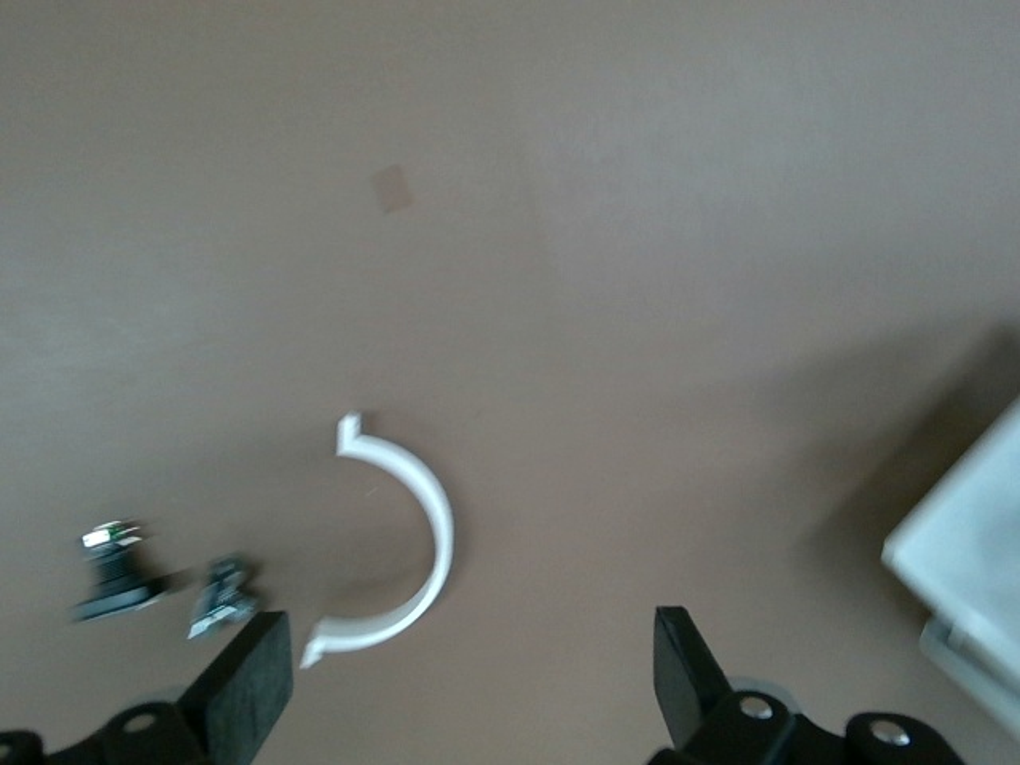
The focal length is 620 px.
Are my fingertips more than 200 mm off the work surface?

yes

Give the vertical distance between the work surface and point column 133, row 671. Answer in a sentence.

Its height is 0 mm.

